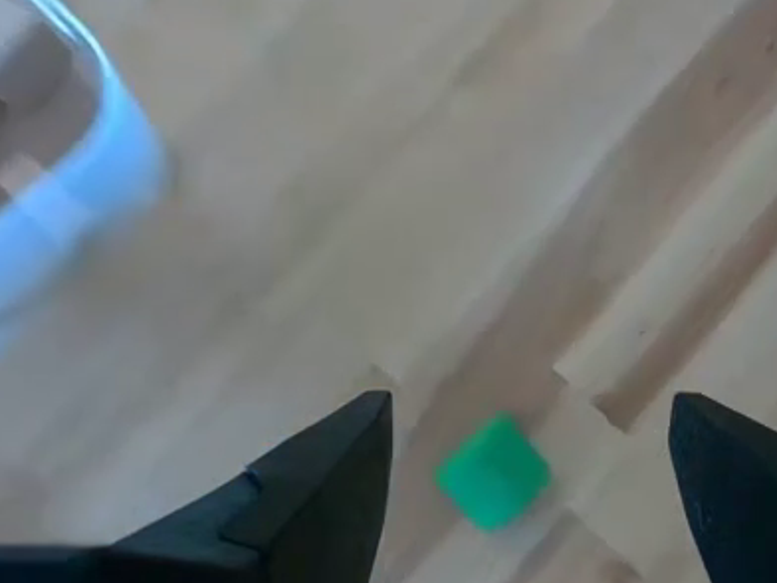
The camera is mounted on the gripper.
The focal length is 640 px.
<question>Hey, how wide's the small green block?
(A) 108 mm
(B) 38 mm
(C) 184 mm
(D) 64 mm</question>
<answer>B</answer>
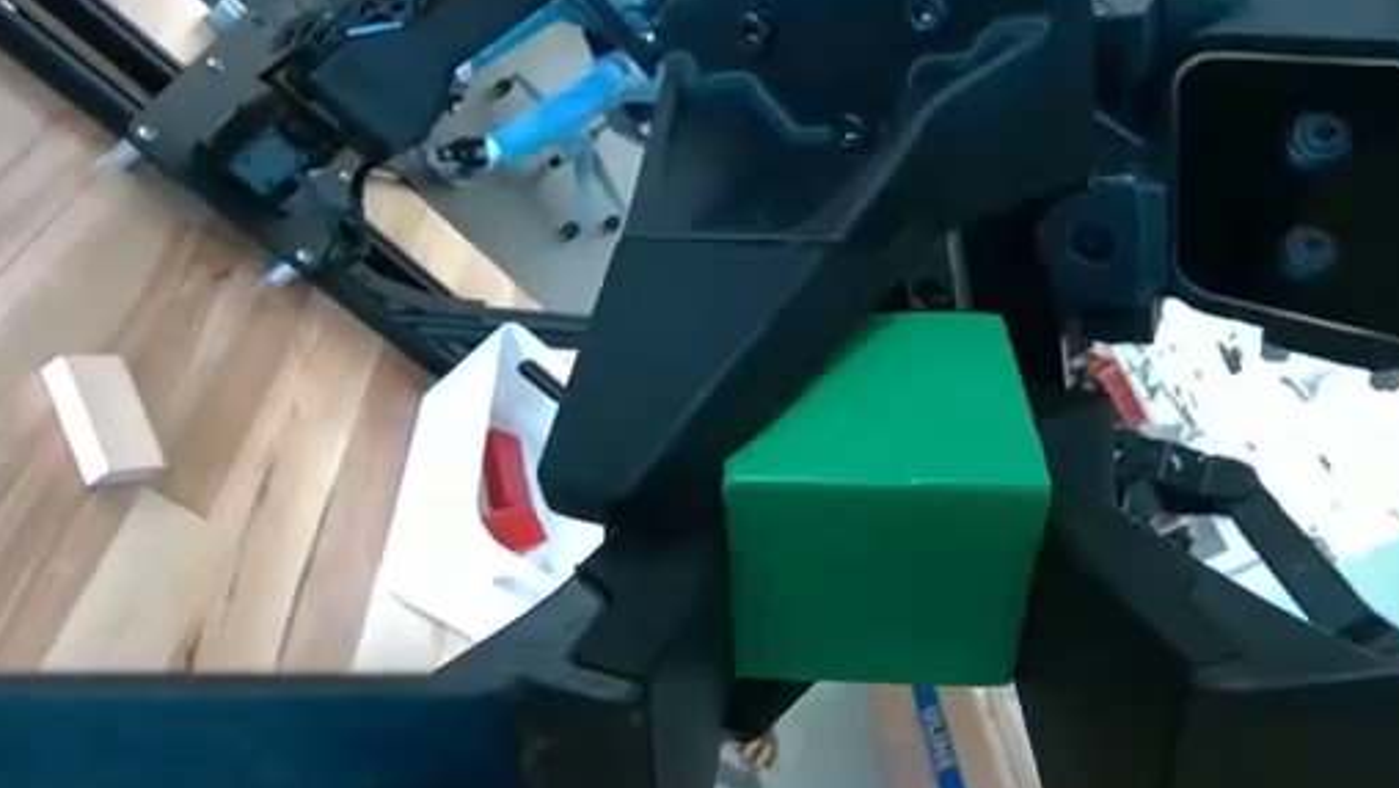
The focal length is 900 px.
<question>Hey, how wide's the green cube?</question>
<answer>30 mm</answer>
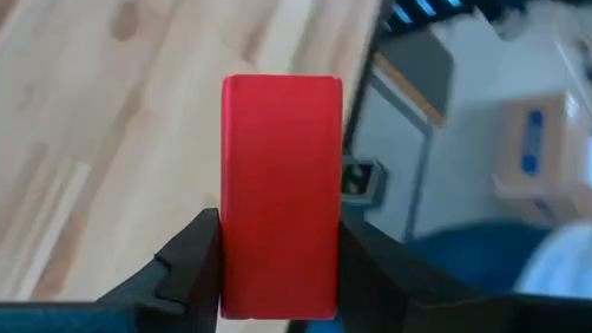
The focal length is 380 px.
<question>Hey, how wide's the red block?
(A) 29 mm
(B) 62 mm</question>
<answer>A</answer>
